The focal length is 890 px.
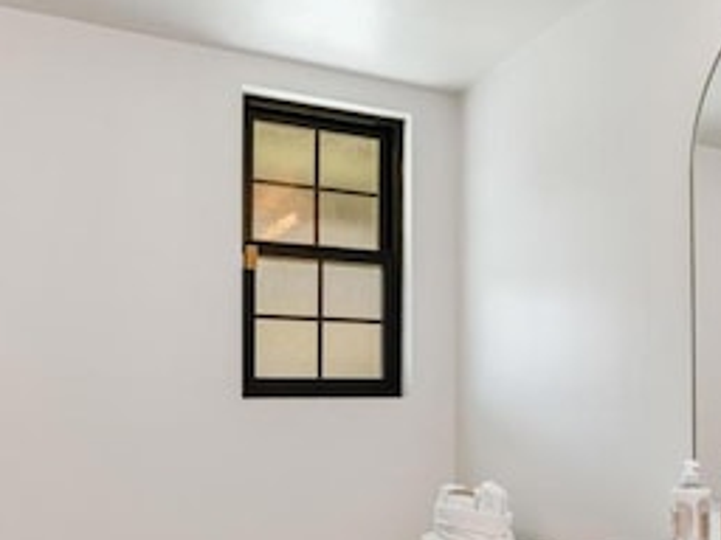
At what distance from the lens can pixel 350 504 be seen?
271 centimetres

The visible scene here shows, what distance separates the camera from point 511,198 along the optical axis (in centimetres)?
259

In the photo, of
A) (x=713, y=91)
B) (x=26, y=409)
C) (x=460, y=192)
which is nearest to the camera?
(x=713, y=91)

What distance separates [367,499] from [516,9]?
1.48 m

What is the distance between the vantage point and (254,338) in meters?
2.76

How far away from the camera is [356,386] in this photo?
9.23 ft

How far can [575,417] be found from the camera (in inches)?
86.0

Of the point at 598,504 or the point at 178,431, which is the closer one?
the point at 598,504

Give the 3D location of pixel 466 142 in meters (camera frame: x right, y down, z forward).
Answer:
(0.36, -0.41, 2.94)

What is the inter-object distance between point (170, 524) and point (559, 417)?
44.1 inches

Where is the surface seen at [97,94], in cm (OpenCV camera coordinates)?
(-67, -45, 264)

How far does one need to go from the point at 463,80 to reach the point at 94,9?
1.04 m

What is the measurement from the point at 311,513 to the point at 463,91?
143 cm

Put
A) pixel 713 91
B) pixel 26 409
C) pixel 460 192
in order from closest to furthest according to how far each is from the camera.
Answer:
pixel 713 91 → pixel 26 409 → pixel 460 192

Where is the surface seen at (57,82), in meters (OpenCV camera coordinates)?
(-0.76, -0.47, 2.62)

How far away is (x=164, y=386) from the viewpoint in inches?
102

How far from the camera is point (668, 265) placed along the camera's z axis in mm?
1882

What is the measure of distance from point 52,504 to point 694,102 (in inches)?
74.5

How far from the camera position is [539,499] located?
2320 mm

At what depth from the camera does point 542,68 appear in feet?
8.10

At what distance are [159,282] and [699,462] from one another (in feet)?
5.16

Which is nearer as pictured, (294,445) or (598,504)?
(598,504)
